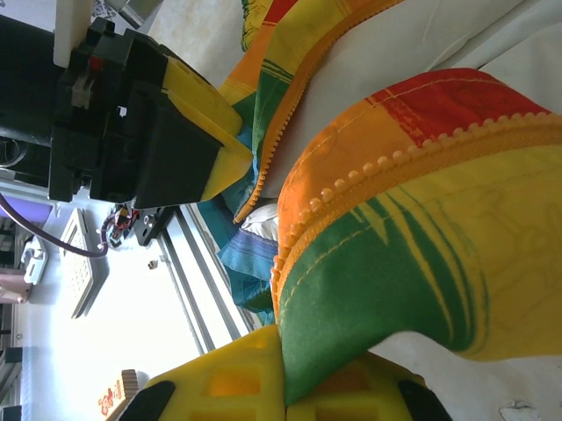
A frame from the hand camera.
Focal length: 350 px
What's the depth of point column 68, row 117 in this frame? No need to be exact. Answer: 15 centimetres
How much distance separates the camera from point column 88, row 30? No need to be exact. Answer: 17 centimetres
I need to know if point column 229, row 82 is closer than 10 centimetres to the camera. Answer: No
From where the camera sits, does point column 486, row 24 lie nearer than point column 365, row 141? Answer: No
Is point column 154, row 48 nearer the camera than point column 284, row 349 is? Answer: No
